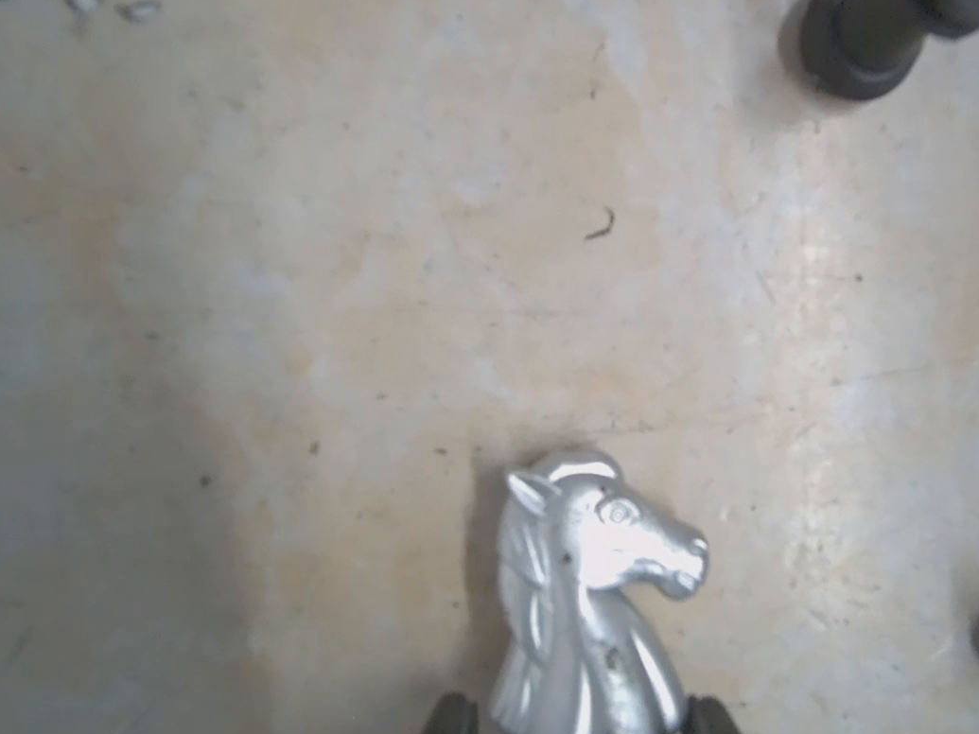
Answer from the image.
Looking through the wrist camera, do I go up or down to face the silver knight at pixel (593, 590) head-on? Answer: up
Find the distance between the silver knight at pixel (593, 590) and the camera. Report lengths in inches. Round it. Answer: 3 inches
